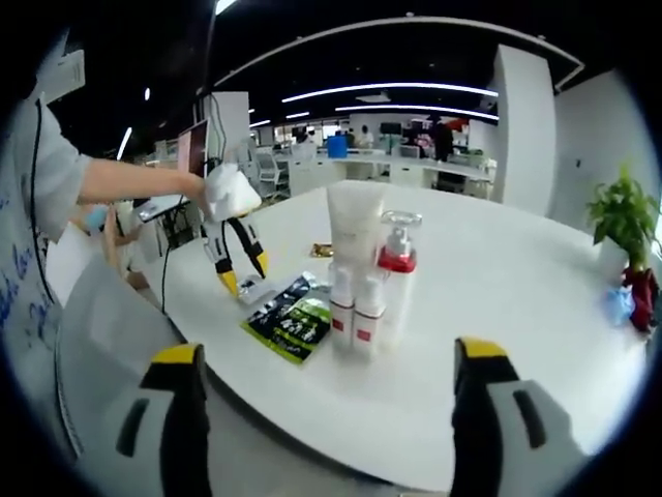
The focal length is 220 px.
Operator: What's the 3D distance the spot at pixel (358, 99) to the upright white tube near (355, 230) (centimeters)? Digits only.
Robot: 582.9
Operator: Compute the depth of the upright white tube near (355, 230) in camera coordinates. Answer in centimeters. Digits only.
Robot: 20.7
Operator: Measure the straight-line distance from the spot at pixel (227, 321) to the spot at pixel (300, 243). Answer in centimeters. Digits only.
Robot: 27.3
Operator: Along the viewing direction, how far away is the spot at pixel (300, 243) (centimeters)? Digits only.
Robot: 52.2
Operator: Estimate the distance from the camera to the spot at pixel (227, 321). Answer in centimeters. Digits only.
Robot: 29.4
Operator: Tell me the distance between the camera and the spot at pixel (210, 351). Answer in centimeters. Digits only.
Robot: 24.0
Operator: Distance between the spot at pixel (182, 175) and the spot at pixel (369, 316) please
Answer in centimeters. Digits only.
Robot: 32.5
